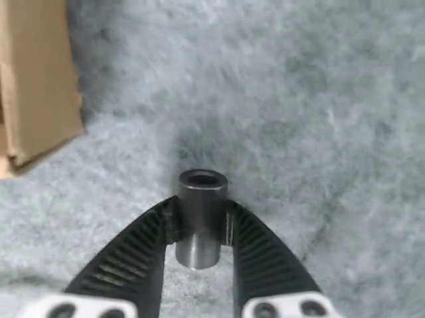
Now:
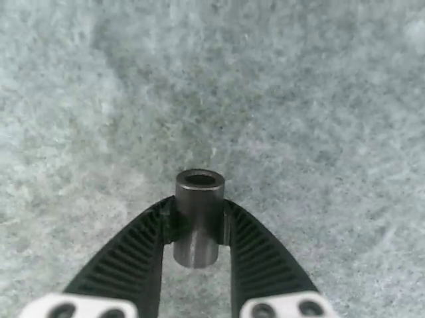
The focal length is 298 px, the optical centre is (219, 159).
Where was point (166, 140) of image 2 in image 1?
[356, 295]
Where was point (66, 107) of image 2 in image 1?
[287, 237]
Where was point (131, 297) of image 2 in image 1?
on the gripper
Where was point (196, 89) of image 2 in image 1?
[409, 267]
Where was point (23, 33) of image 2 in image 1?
[290, 165]
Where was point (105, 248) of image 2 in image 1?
on the gripper
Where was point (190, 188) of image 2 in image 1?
moved
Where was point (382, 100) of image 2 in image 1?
out of view
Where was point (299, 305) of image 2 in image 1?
on the gripper
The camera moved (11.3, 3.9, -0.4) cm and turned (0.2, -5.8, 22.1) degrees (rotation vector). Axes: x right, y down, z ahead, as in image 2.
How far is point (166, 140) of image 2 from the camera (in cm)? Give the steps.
Match in image 1: (356, 295)
Lens distortion: small
With the camera's turn undone = (356, 295) rotated by (-0.2, 5.8, -22.1) degrees = (439, 233)
Disparity in x = 439 - 166 = 273 px
Pixels from centre = 439 - 219 = 220 px
Depth = (focal length × move right - pixels from centre × move ahead) / disparity = (298 × 11.3 - 220 × (-0.4)) / 273 = (3367.4 - (-88)) / 273 = 3455.4 / 273 = 12.7 cm
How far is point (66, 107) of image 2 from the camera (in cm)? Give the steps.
Match in image 1: (287, 237)
Lens distortion: small
With the camera's turn undone = (287, 237) rotated by (-0.2, 5.8, -22.1) degrees = (345, 202)
Disparity in x = 345 - 66 = 279 px
Pixels from centre = 345 - 219 = 126 px
Depth = (focal length × move right - pixels from centre × move ahead) / disparity = (298 × 11.3 - 126 × (-0.4)) / 279 = (3367.4 - (-50.4)) / 279 = 3417.8 / 279 = 12.3 cm
